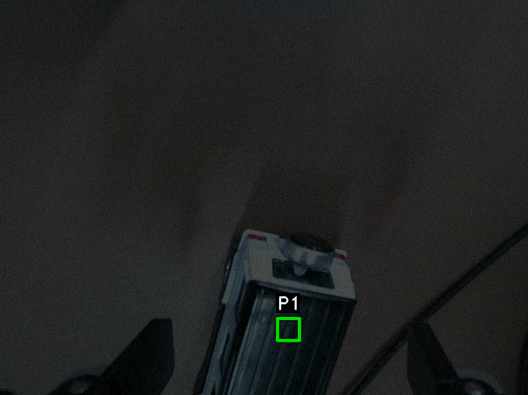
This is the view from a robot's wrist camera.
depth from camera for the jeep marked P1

approx. 156mm

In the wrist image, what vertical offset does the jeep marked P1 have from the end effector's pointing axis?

up 4mm

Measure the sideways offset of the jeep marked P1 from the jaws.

left 2mm

